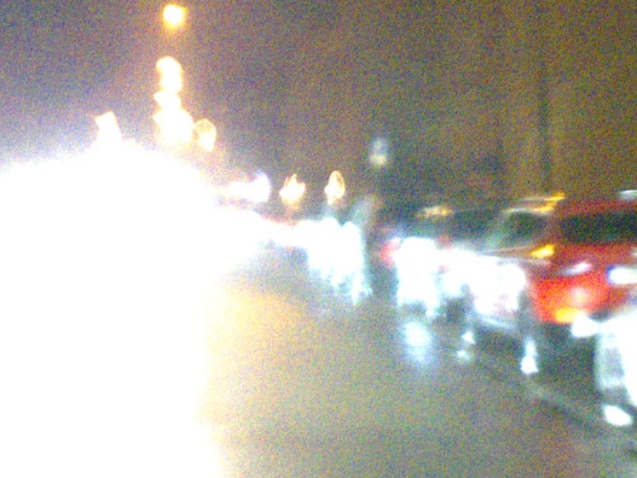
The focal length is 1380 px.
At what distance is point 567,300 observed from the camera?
12632 mm

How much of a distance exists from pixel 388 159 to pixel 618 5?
929 centimetres

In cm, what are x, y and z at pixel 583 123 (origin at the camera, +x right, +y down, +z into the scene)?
(815, -339, 4243)

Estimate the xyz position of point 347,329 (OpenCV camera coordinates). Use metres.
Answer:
(0.36, 1.07, 17.15)

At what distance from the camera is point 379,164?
128 ft

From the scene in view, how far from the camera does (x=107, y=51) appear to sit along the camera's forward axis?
49.2 metres

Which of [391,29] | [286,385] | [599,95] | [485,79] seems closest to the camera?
[286,385]

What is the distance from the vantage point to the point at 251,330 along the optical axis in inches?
686

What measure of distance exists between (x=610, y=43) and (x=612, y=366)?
1309 inches

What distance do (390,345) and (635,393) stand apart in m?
5.74

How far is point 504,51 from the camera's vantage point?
53.1 meters

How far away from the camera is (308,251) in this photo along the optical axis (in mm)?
39568

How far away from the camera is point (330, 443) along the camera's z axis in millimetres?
9225

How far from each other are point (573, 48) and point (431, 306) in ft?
82.6

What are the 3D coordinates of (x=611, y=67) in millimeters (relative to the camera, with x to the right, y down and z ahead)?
(8984, -5025, 42296)

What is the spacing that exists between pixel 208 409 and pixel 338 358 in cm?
338

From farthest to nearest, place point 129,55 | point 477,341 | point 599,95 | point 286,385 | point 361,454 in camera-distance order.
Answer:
1. point 129,55
2. point 599,95
3. point 477,341
4. point 286,385
5. point 361,454

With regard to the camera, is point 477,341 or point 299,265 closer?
point 477,341

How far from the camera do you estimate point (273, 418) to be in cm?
1014

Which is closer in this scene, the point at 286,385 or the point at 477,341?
the point at 286,385

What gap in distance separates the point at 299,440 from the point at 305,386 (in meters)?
2.68

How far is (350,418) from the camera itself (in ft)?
33.9
